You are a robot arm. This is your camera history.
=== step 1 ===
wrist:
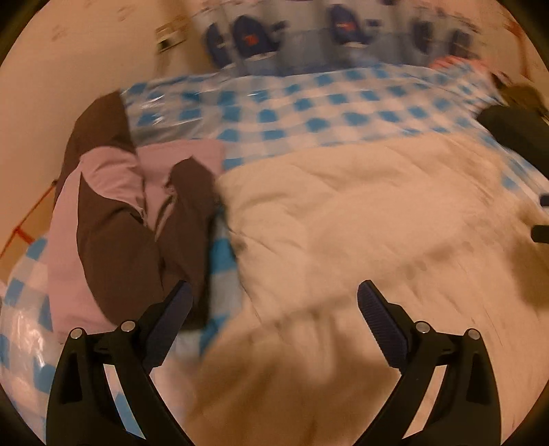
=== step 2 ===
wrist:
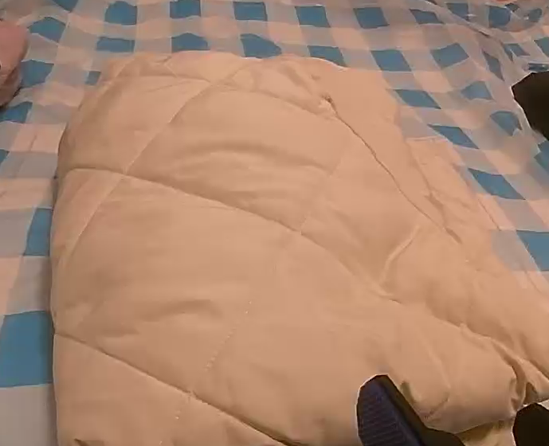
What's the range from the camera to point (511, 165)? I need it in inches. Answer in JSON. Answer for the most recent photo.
{"answer_in": 23}
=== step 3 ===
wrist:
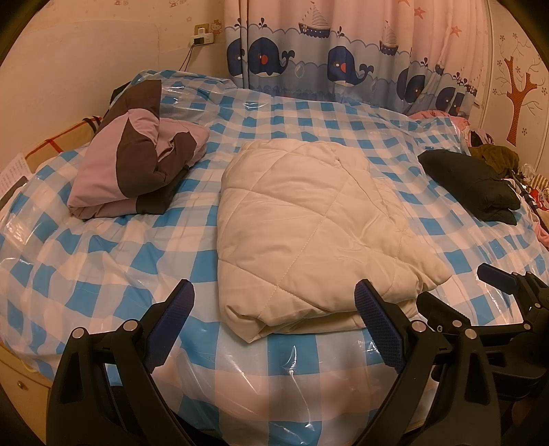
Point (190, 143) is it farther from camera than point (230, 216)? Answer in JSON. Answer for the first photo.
{"answer": true}
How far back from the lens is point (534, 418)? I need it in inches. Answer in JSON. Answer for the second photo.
{"answer_in": 6}
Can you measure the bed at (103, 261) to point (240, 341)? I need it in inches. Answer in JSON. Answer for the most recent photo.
{"answer_in": 10}
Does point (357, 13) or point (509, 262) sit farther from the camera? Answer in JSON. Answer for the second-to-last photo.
{"answer": "point (357, 13)"}
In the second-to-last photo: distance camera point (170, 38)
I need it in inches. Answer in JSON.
{"answer_in": 29}
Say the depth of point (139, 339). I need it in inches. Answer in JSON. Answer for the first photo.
{"answer_in": 2}
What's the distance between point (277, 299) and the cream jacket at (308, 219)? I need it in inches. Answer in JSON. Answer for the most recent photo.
{"answer_in": 3}
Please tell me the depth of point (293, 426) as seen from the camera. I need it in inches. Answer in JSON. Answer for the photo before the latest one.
{"answer_in": 7}
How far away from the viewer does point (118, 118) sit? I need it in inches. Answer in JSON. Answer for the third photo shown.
{"answer_in": 14}
